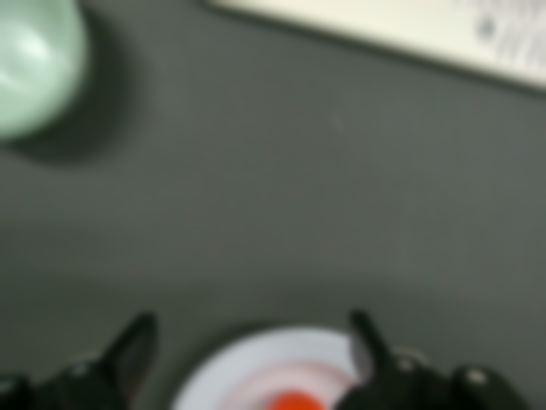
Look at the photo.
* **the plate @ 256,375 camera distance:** 11.7in
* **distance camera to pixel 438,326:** 12.7in
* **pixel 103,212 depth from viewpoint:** 11.3in
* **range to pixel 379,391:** 3.5in
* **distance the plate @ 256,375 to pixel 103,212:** 7.9in
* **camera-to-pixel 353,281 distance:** 12.3in
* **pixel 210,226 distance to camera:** 11.7in
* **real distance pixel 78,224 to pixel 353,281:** 10.0in
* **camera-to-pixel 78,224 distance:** 11.3in
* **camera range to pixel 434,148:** 12.0in
